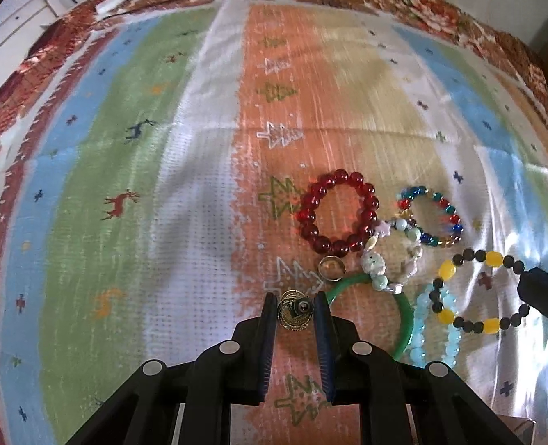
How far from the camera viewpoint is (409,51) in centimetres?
34.6

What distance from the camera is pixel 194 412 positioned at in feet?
0.158

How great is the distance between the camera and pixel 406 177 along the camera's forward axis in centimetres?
21.4

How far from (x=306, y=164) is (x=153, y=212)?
13.4cm

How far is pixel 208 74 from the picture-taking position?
0.267m

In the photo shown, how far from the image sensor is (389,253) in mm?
184

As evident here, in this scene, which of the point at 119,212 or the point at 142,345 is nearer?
the point at 142,345

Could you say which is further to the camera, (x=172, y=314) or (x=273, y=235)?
(x=273, y=235)

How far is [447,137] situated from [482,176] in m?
0.065

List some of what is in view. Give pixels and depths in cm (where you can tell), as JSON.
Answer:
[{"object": "plain metal ring", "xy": [329, 269]}, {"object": "multicoloured glass bead bracelet", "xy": [432, 216]}, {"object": "pale blue bead bracelet", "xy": [434, 333]}, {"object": "small gold-toned ornament", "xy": [293, 316], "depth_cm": 12.4}, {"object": "pastel charm bracelet", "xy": [391, 259]}, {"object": "green bangle", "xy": [405, 316]}]

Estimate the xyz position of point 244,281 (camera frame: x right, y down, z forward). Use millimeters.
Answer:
(-21, 40, 168)

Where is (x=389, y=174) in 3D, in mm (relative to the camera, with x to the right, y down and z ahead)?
(106, -46, 214)

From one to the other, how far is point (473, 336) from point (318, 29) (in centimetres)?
48.7

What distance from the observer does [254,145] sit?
220 mm

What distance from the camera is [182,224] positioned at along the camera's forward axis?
18.2 centimetres

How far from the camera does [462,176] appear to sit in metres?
0.220

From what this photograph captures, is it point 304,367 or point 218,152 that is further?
point 218,152

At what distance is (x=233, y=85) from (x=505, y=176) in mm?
371
